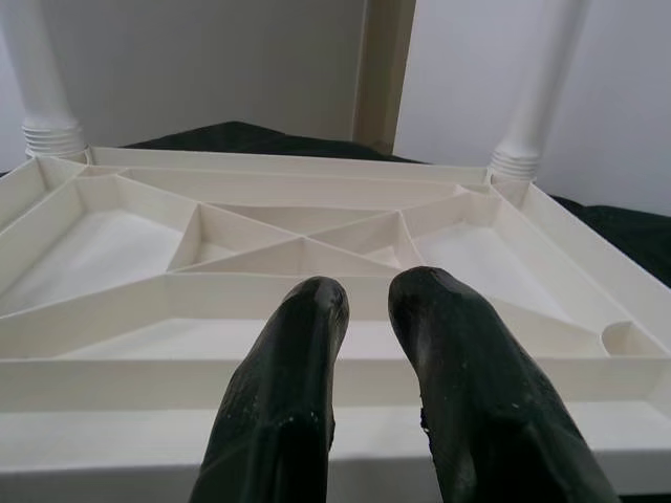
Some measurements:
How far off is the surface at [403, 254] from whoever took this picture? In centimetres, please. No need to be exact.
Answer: Roughly 27 centimetres
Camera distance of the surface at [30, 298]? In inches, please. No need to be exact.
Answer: Roughly 8 inches
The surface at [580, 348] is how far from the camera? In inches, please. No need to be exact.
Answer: Roughly 8 inches
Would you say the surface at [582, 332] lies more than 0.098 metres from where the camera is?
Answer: Yes
